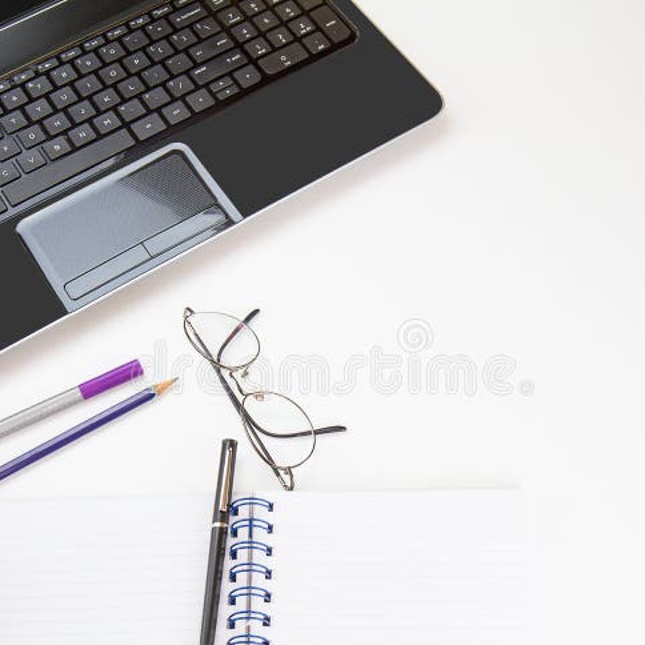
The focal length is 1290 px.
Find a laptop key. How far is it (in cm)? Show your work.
Pixel: (67, 167)
Endpoints: (5, 197), (131, 136)
Span in pixels = √((131 − 5)² + (197 − 136)²) = 140 px
Physical span ≈ 9.4 cm
Depth = focal length × physical span / span in pixels = 1290 × 9.4 / 140 = 86.6 cm
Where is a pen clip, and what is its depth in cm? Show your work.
Pixel: (227, 475)
Endpoints: (224, 513), (229, 440)
Span in pixels = √((229 − 224)² + (513 − 440)²) = 73 px
Physical span ≈ 4.4 cm
Depth = focal length × physical span / span in pixels = 1290 × 4.4 / 73 = 77.8 cm
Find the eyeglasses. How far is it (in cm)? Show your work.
Pixel: (252, 403)
Endpoints: (189, 308), (301, 464)
Span in pixels = √((301 − 189)² + (464 − 308)²) = 192 px
Physical span ≈ 12.2 cm
Depth = focal length × physical span / span in pixels = 1290 × 12.2 / 192 = 82.0 cm
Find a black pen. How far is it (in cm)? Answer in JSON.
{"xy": [217, 555], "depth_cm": 74.6}
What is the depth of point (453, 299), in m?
0.857
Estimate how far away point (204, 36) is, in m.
0.922
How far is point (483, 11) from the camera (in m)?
0.979
